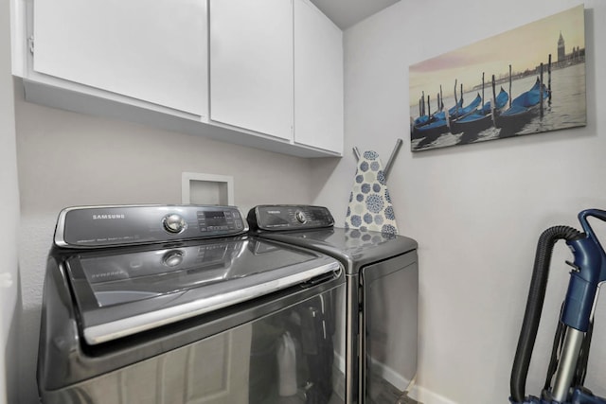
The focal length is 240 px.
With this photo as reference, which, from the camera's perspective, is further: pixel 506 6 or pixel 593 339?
pixel 506 6

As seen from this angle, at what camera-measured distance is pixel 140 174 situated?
3.74ft

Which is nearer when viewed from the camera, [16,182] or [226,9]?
[16,182]

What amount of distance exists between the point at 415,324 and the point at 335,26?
196 centimetres

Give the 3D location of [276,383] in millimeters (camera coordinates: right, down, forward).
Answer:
(-65, 455, 608)

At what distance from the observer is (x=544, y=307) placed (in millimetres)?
1105

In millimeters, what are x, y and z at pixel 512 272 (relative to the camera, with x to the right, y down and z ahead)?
(1020, 345, 1183)

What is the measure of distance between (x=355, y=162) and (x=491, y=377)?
1413mm

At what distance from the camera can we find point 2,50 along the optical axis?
1.67 feet

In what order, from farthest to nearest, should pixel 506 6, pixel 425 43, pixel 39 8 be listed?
1. pixel 425 43
2. pixel 506 6
3. pixel 39 8

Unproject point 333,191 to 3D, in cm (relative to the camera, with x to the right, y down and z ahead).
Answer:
(24, -8, 189)

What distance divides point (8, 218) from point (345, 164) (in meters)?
1.64

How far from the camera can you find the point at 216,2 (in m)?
1.01

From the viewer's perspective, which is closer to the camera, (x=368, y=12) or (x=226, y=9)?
(x=226, y=9)

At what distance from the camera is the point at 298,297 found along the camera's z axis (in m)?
0.65

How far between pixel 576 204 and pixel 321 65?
148 centimetres

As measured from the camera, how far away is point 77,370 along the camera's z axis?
0.35 metres

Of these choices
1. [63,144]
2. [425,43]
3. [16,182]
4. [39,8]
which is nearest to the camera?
[39,8]

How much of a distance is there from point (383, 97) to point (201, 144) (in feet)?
3.92

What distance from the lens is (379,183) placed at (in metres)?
1.59

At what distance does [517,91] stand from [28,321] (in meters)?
2.21

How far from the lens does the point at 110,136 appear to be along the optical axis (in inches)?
41.4

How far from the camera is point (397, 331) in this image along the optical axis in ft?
3.55
